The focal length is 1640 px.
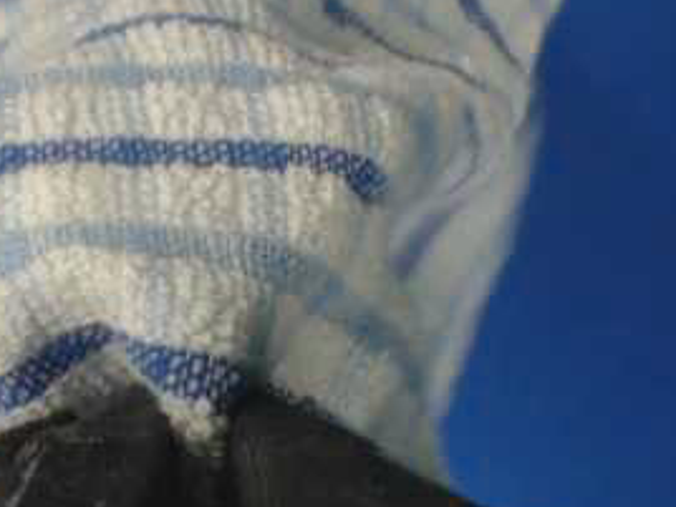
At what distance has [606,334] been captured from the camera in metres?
0.392

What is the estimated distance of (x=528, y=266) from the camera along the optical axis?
0.395 metres

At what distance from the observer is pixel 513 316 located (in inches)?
15.35

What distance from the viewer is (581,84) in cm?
41.2

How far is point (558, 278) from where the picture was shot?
15.56 inches

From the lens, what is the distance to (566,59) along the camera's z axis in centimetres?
41.3

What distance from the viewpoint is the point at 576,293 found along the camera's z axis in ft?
1.295

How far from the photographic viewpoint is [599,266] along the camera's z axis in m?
0.398

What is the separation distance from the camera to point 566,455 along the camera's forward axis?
1.246 feet
